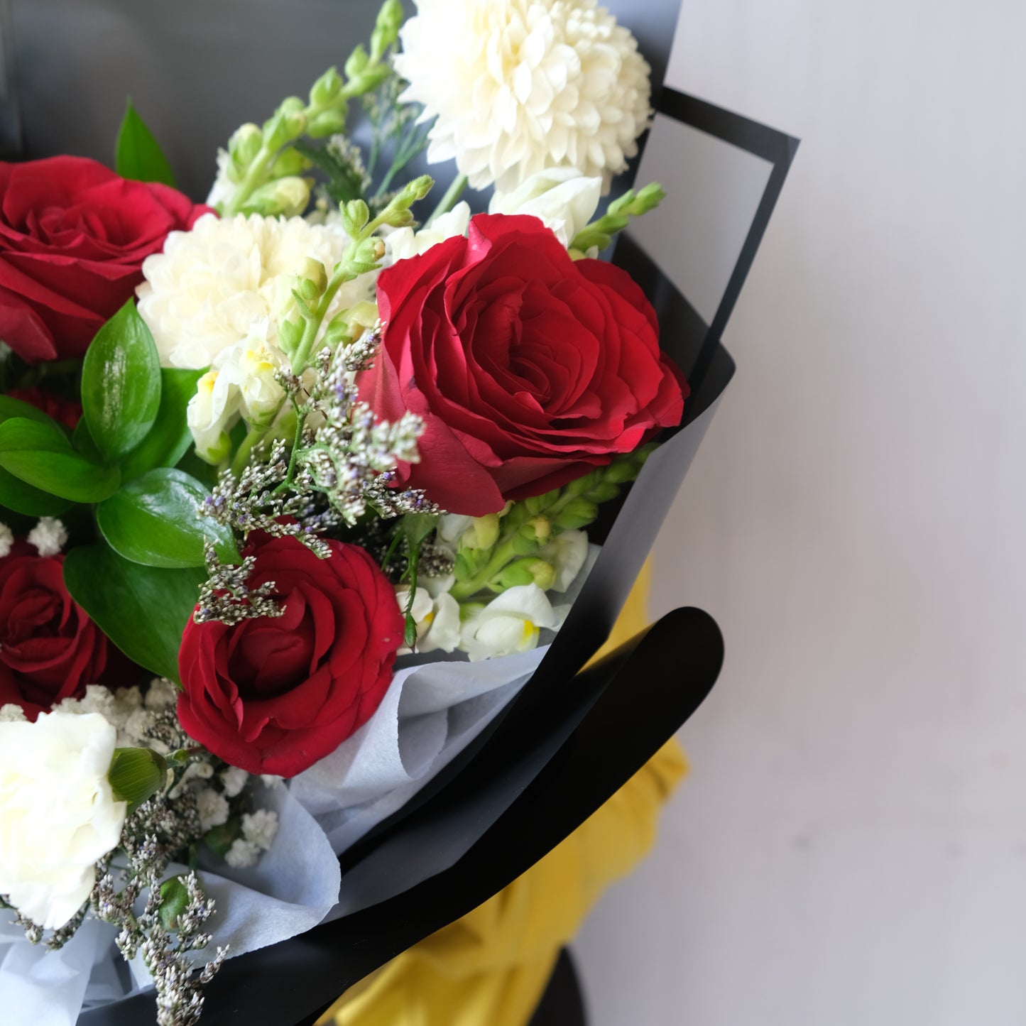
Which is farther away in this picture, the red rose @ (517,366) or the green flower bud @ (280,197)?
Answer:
The green flower bud, it's more distant.
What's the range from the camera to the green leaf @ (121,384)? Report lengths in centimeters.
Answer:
Its depth is about 39.9 cm.
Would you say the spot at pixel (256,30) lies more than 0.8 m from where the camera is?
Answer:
no
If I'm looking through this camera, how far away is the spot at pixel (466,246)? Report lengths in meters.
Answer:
That's 0.364 m.
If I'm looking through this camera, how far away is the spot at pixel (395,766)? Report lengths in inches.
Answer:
Estimated at 14.7 in.
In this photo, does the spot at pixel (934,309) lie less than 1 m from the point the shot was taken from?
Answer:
yes
